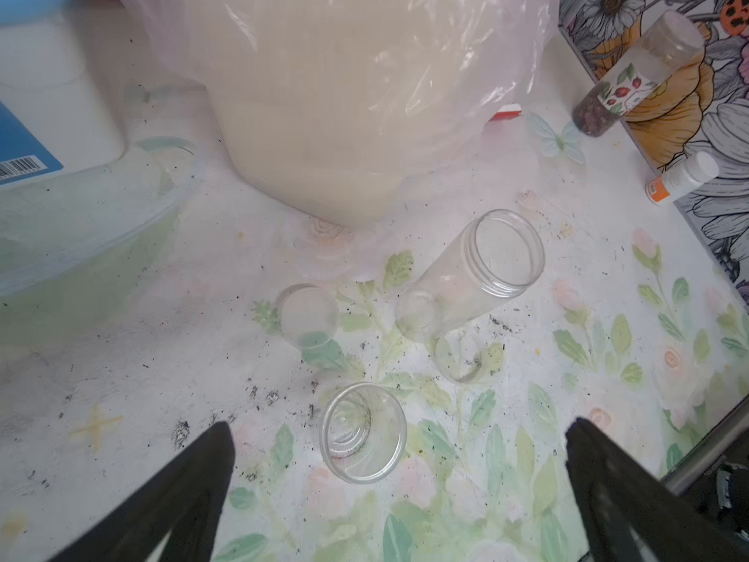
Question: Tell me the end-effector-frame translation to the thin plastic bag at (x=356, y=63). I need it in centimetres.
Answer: 2.2cm to the left, 8.9cm up and 11.0cm forward, gripper frame.

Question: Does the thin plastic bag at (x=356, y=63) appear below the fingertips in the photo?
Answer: No.

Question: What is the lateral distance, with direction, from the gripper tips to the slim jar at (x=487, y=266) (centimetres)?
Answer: Best guess: 5.0cm to the right.

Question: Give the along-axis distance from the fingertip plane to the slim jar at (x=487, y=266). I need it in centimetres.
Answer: 11.8cm ahead.

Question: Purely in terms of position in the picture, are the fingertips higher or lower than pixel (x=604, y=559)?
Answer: The fingertips are higher in the picture.

